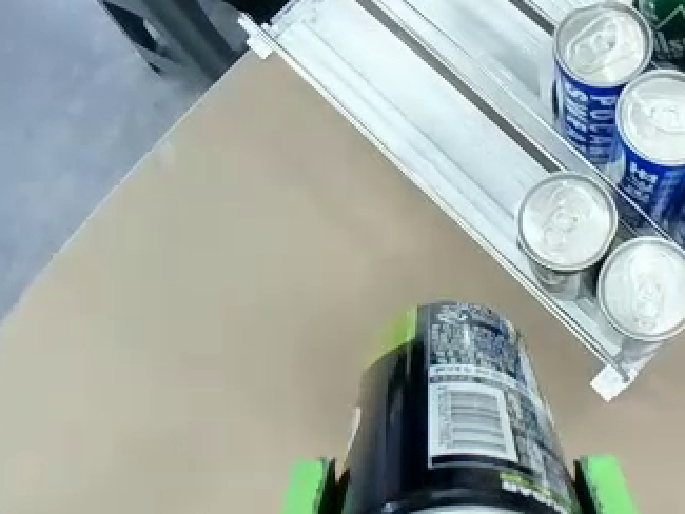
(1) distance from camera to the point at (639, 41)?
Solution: Looking through the camera, the point at (639, 41) is about 14.2 inches away.
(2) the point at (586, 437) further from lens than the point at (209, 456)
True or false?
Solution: False.
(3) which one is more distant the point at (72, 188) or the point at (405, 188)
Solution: Between the point at (72, 188) and the point at (405, 188), the more distant from the lens is the point at (72, 188).
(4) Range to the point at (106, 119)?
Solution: The depth of the point at (106, 119) is 67.6 inches.
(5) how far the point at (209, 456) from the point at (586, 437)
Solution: The distance separating the point at (209, 456) and the point at (586, 437) is roughly 10.6 inches.
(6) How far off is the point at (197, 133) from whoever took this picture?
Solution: The camera is separated from the point at (197, 133) by 23.3 inches.
